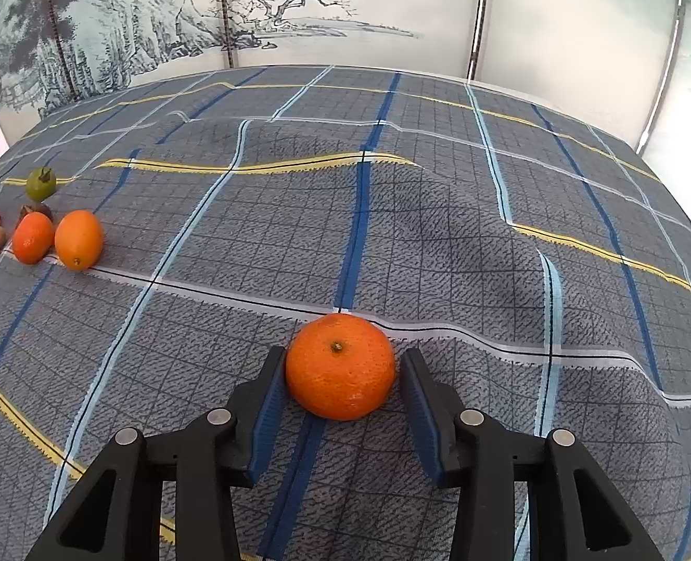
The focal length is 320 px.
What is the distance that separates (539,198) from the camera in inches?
8.24

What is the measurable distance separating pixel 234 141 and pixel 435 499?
0.899 feet

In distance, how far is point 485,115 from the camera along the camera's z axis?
312 millimetres

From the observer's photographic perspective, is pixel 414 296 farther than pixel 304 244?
No

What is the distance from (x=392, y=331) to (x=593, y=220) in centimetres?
20.2

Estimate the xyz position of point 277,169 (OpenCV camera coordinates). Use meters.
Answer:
(-0.049, -0.079, 0.216)

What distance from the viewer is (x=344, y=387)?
0.098 meters

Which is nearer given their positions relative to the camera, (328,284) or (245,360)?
(245,360)

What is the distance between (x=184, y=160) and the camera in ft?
0.757

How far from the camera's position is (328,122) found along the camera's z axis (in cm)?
27.1

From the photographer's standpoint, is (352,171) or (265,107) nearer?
(352,171)

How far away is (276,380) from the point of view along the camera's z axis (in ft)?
0.312

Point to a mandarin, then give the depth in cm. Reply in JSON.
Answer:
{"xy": [341, 366], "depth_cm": 10.0}

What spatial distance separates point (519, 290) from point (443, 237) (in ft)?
0.161

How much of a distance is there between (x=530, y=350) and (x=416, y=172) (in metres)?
0.115

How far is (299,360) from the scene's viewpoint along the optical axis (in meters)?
0.104

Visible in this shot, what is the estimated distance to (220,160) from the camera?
22.9cm

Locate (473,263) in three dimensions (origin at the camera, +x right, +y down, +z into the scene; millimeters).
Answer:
(63, -8, 148)
